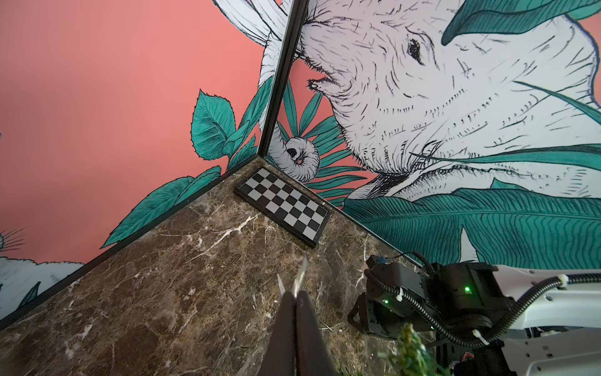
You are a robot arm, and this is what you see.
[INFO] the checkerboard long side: 27.2 centimeters
